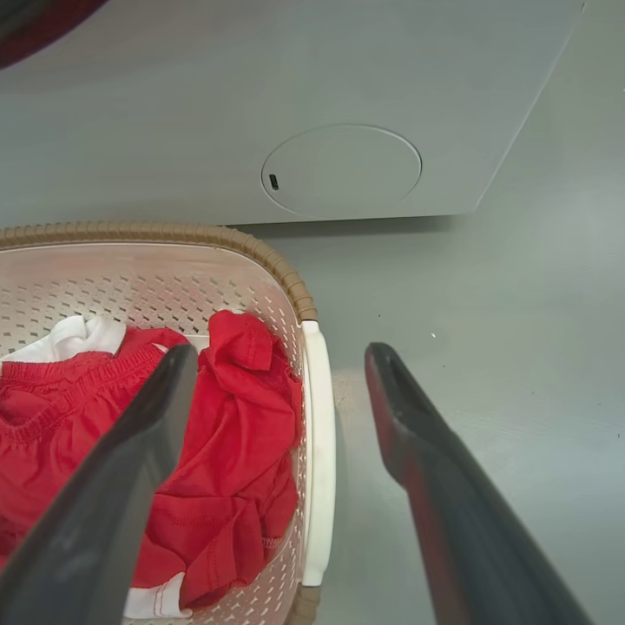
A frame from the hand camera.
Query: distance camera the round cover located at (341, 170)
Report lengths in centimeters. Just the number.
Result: 29.1
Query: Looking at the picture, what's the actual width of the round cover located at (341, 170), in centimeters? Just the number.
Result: 11.0
